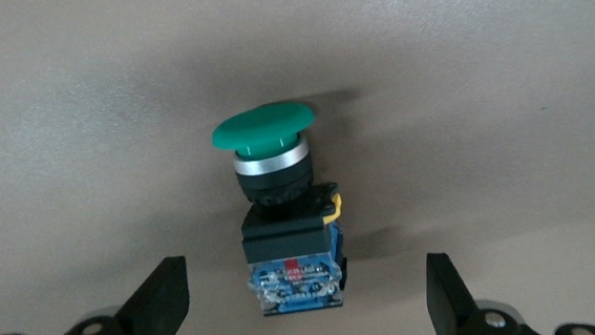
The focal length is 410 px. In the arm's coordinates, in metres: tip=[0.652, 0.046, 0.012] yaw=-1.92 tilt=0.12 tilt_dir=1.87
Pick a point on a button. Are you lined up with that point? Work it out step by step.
Button: pixel (278, 208)
Spot straight below the gripper: (307, 261)
Gap right in the picture ≈ -0.010 m
Gap up in the picture ≈ 0.025 m
Picture right, in the arm's axes = (cos(yaw), sin(yaw)) = (cos(-1.92), sin(-1.92)) = (-0.342, -0.940)
Picture up, in the arm's axes = (-sin(yaw), cos(yaw)) = (0.940, -0.342)
Move = gap right · picture right + gap up · picture up = -0.010 · (-0.342, -0.940) + 0.025 · (0.940, -0.342) = (0.027, 0.001) m
Target = tip + move = (0.652, 0.046) + (0.027, 0.001) = (0.679, 0.047) m
Length of the move = √(0.027² + 0.001²) = 0.027 m
Lined up (within 0.02 m)? 0.027 ≥ 0.02, so no
